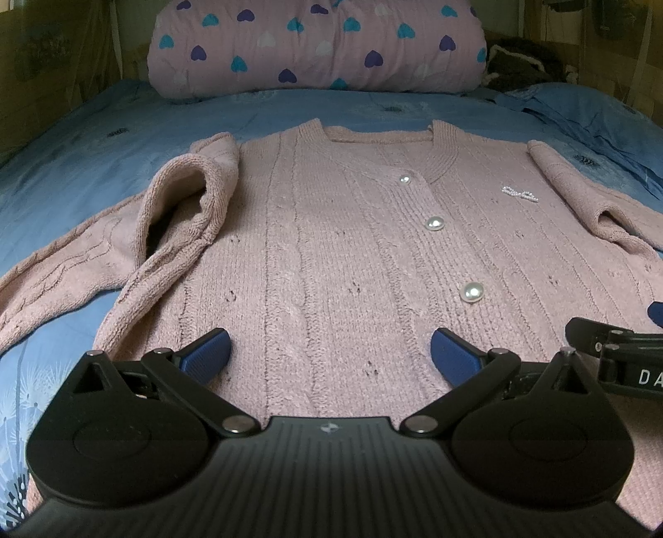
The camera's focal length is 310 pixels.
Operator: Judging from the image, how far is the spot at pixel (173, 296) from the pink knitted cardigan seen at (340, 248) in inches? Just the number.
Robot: 4.4
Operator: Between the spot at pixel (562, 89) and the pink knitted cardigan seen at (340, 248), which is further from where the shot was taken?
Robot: spot at pixel (562, 89)
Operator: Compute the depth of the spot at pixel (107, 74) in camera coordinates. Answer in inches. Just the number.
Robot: 40.0
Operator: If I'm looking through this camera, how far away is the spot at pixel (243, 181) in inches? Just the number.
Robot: 11.3
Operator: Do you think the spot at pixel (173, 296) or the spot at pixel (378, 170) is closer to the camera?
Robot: spot at pixel (173, 296)
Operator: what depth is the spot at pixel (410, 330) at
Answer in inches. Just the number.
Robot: 6.1
